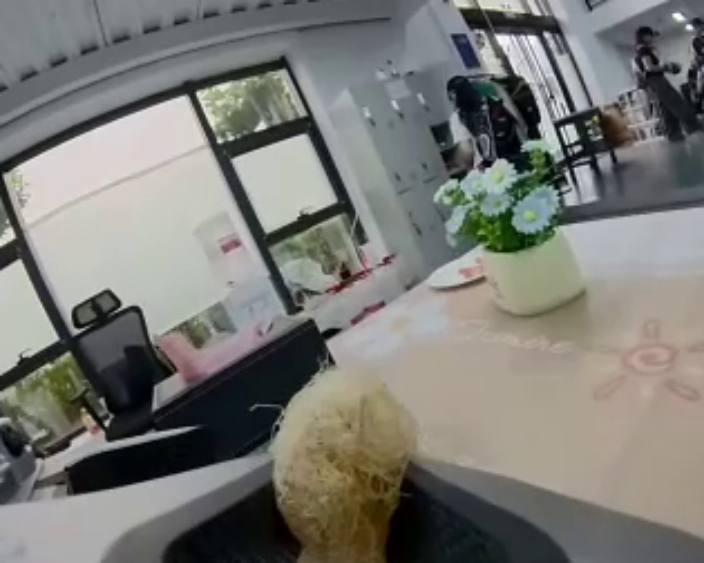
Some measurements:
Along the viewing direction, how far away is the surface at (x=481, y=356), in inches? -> 13.2
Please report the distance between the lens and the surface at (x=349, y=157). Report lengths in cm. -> 272.1
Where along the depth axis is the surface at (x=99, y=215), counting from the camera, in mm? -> 2211
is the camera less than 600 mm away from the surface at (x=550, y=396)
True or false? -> true
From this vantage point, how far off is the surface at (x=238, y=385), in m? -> 0.337
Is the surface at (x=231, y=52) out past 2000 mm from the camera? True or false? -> true
